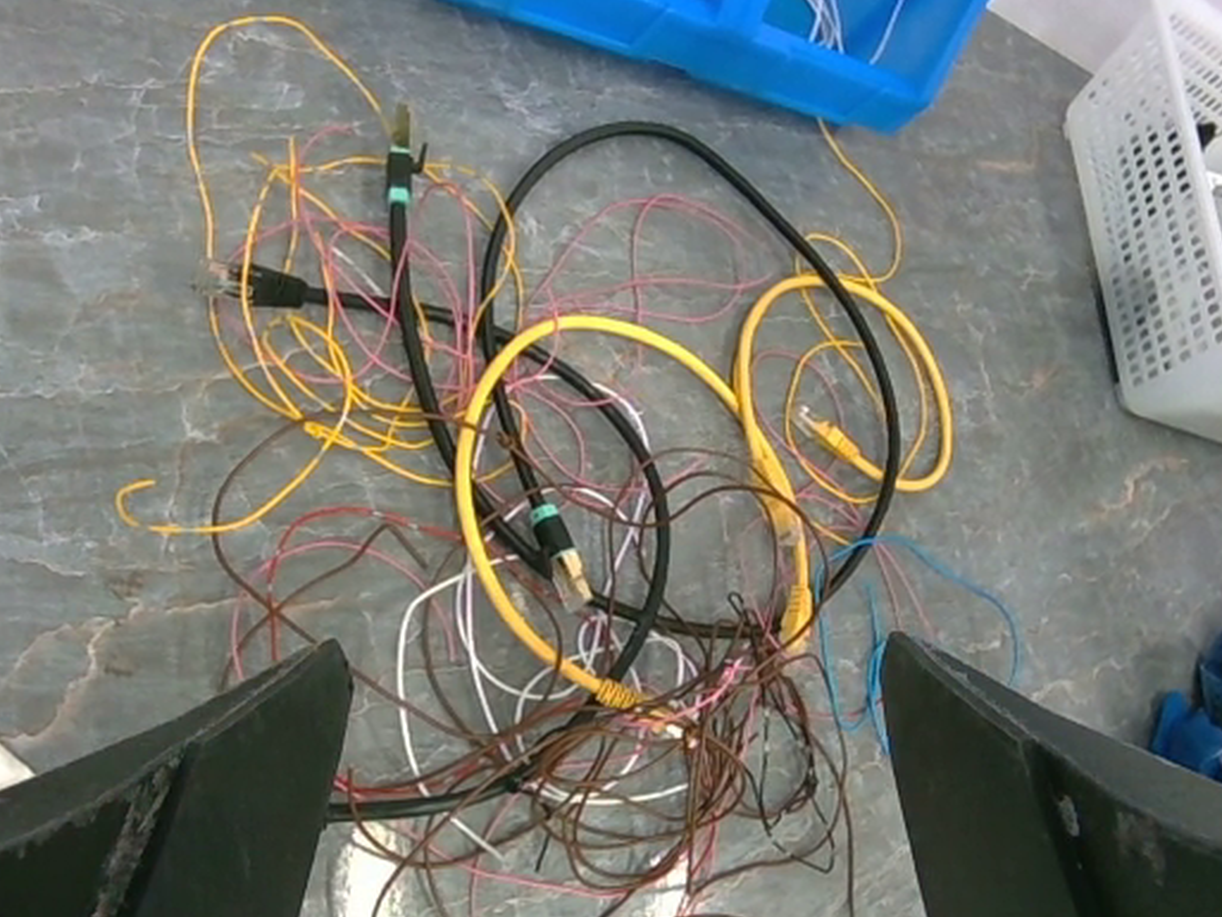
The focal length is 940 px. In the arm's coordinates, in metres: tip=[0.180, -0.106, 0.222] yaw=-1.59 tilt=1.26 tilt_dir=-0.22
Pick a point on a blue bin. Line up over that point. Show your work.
Blue bin: pixel (734, 32)
Going straight down, the gripper lands at: (292, 771)
Offset right in the image ~ 0.161 m
Offset up in the image ~ 0.366 m
Image right, in the arm's axes = (cos(yaw), sin(yaw)) = (cos(-1.59), sin(-1.59)) = (-0.019, -1.000)
Image up, in the arm's axes = (-sin(yaw), cos(yaw)) = (1.000, -0.019)
Move = offset right * image right + offset up * image up = 0.161 * (-0.019, -1.000) + 0.366 * (1.000, -0.019) = (0.363, -0.168) m
New position = tip + move = (0.180, -0.106) + (0.363, -0.168) = (0.543, -0.274) m
Distance to move = sqrt(0.363**2 + (-0.168)**2) = 0.400 m
Lined up to begin with (within 0.02 m)? 0.400 >= 0.02, so no
